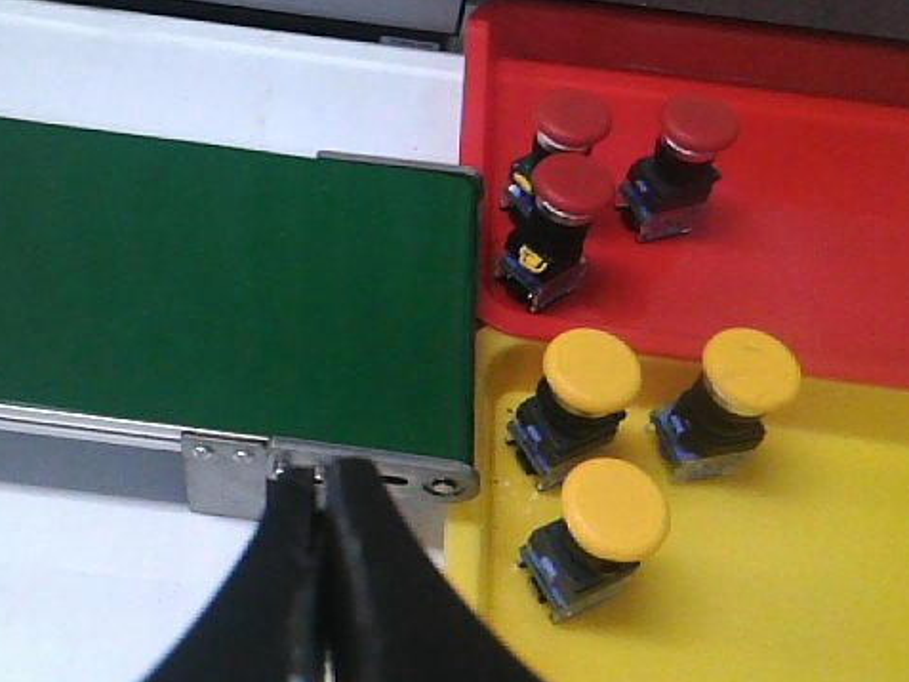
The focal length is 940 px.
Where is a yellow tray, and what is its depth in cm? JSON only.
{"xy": [772, 635], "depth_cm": 38.3}
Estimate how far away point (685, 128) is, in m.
0.453
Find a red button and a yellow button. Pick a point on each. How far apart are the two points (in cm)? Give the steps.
Red button: pixel (574, 117), depth ≈ 45.5 cm
Yellow button: pixel (616, 511), depth ≈ 33.3 cm
Gap across the image ≈ 16.2 cm
Depth gap = 45.5 - 33.3 = 12.2 cm
Total distance = √(gap across the image² + depth gap²) = √(16.2² + 12.2²) = 20.3 cm
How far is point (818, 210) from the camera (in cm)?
52.9
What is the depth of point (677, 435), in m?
0.409
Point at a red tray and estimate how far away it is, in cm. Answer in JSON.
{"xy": [810, 250], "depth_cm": 51.0}
